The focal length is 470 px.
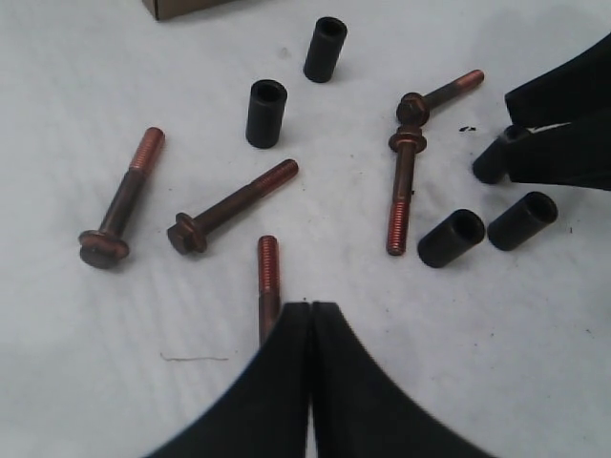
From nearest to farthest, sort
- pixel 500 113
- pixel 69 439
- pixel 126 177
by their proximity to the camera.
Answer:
pixel 69 439, pixel 126 177, pixel 500 113

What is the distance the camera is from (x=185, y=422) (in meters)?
0.183

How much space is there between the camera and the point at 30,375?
180 mm

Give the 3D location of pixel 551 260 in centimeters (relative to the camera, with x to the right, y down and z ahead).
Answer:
(13.1, 2.7, 25.4)

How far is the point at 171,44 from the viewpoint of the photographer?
26.7 centimetres

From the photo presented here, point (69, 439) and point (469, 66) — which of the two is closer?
point (69, 439)

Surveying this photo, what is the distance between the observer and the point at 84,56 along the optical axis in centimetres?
25.1

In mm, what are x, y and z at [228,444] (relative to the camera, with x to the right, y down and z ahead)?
(-10, 31, 62)

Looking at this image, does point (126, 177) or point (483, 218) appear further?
point (483, 218)

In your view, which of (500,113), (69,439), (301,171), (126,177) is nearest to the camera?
(69,439)

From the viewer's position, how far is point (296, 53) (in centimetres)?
28.4

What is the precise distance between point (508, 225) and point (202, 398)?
16.5cm

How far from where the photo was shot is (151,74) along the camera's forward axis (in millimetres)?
254

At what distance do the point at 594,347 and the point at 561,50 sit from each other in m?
0.214

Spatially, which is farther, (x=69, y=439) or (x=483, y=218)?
(x=483, y=218)

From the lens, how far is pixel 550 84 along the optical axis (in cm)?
25.0

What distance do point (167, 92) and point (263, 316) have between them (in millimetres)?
132

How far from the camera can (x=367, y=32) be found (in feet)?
1.003

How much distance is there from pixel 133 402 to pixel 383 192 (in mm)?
152

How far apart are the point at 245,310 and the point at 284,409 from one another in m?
0.138

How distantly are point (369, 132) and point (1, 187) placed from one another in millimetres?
184

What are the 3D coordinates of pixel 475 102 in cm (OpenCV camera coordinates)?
(10.6, -6.7, 29.7)

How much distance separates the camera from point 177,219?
20.7 centimetres
